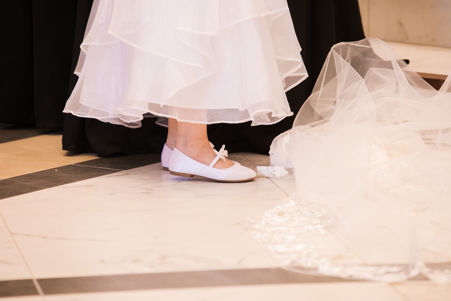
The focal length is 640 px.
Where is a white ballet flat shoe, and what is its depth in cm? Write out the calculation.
Pixel: (207, 170)
Opposite edges: (168, 162), (256, 175)
Span in the image = sqrt((256 - 168)^2 + (175 - 162)^2) = 89 px
Real span ≈ 20.1 cm
Distance = focal length * real span / span in the image = 640 * 20.1 / 89 = 144.5 cm
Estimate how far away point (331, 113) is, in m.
1.523
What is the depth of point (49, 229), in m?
1.191
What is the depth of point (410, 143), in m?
1.411
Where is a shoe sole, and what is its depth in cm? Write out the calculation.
Pixel: (214, 179)
Opposite edges: (169, 172), (256, 177)
Span in the image = sqrt((256 - 169)^2 + (177 - 172)^2) = 87 px
Real span ≈ 19.9 cm
Distance = focal length * real span / span in the image = 640 * 19.9 / 87 = 146.4 cm
